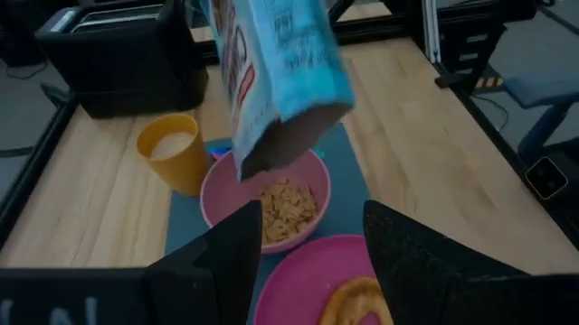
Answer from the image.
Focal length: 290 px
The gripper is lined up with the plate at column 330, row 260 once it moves 35 millimetres to the right and 168 millimetres down.
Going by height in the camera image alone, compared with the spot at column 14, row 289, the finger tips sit higher.
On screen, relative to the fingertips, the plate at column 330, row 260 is lower.
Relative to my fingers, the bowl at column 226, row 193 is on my left.
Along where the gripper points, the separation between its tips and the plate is 189 millimetres.
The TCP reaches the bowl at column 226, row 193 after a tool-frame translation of 97 millimetres to the left, 113 millimetres down and 256 millimetres forward.
